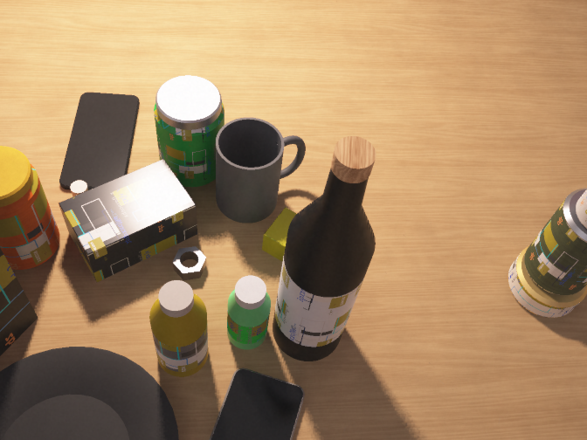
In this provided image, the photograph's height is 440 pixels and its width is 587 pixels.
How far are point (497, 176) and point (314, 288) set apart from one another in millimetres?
411

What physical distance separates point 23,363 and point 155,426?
0.147 m

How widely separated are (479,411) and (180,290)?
341mm

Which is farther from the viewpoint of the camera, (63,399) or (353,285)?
(63,399)

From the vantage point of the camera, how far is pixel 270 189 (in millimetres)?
733

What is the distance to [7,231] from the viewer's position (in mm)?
641

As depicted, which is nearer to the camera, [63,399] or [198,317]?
[198,317]

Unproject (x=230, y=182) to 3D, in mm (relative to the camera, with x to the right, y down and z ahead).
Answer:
(-70, -41, 714)

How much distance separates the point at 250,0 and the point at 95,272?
0.525 m

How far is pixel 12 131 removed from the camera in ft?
2.671

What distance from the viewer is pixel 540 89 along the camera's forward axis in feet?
3.129

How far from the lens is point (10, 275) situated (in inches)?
23.52

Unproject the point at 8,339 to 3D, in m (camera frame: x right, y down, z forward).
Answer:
(-0.286, 0.119, 0.650)

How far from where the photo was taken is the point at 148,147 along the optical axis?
0.820 meters

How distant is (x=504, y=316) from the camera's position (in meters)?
0.734

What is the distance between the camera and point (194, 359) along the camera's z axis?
631 millimetres
